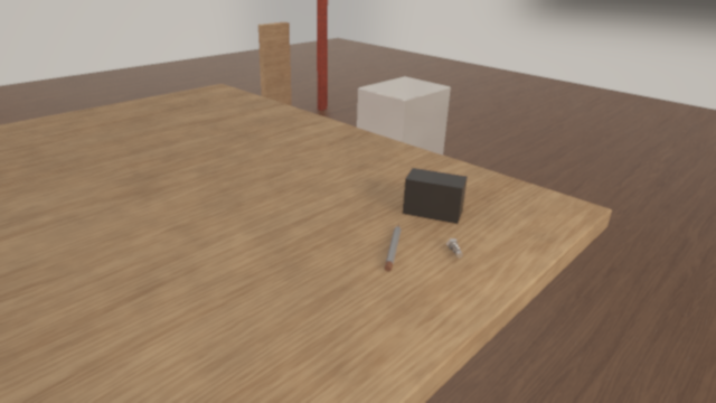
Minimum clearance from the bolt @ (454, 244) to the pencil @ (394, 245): 57 millimetres
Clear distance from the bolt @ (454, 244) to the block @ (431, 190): 58 millimetres
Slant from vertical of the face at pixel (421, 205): 0°
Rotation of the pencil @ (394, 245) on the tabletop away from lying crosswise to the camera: 79°
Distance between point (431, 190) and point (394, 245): 104 millimetres
